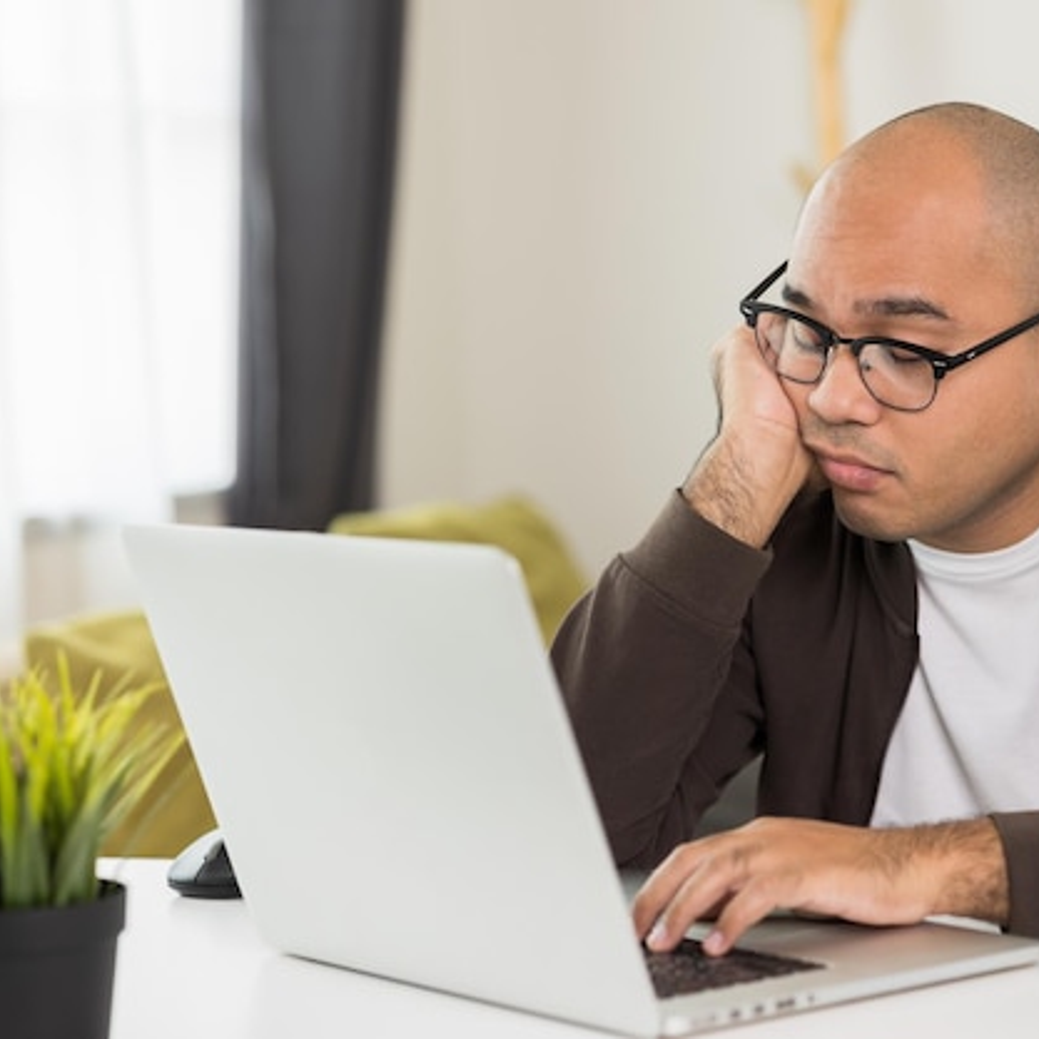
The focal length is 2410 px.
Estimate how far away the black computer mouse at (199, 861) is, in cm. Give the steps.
Edge pixels: (166, 878), (236, 878)
Physical size ≈ 4.6 cm
Apparent size = 236 - 166 = 70 px
Depth = focal length * physical size / apparent size = 2410 * 4.6 / 70 = 158.4 cm
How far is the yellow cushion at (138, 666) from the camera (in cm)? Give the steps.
Edge pixels: (77, 617), (165, 858)
Physical size ≈ 26.9 cm
Apparent size = sqrt((165 - 77)^2 + (858 - 617)^2) = 257 px
Depth = focal length * physical size / apparent size = 2410 * 26.9 / 257 = 252.3 cm
